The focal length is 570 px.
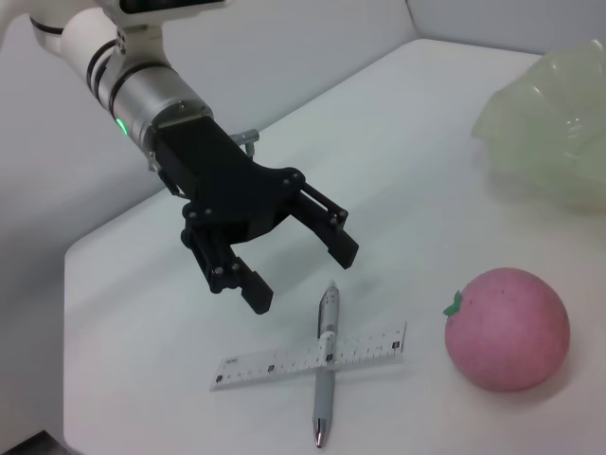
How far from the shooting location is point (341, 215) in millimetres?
395

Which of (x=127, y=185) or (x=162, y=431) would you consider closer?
(x=162, y=431)

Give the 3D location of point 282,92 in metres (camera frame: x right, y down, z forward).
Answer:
(-0.040, -0.201, 0.847)

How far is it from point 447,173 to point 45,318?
2.006 feet

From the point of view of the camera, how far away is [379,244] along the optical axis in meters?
0.491

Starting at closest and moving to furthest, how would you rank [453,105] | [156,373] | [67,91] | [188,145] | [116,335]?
[188,145]
[156,373]
[116,335]
[453,105]
[67,91]

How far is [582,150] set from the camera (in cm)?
46.8

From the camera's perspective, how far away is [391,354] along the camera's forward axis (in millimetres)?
362

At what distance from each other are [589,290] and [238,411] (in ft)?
0.804

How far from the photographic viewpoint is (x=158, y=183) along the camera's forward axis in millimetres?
821

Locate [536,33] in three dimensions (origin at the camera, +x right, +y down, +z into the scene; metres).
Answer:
(0.251, -0.216, 0.642)

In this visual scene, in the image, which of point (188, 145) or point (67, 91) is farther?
point (67, 91)

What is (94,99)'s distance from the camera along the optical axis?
753 mm

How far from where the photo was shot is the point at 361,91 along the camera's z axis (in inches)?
31.50

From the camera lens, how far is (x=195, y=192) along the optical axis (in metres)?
0.365

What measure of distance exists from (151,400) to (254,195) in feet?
0.655

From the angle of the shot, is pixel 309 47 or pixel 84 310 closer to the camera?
pixel 84 310

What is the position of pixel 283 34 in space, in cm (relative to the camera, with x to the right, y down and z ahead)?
(-3.7, -27.5, 81.6)

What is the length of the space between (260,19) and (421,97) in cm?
26.1

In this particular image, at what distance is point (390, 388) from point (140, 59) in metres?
0.283

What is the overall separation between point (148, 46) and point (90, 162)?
1.359 ft

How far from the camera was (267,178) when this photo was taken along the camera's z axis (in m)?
0.380

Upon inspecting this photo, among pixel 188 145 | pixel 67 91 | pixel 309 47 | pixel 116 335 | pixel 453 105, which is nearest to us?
pixel 188 145
